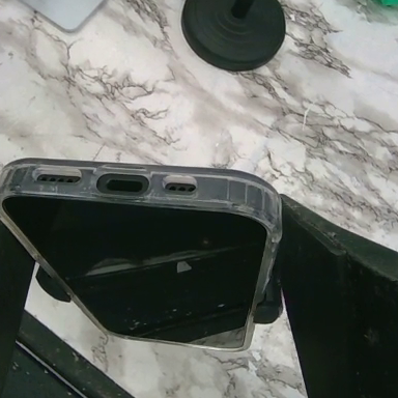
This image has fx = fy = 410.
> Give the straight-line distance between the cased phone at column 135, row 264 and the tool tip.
The cased phone at column 135, row 264 lies roughly 2.7 cm from the fingertips.
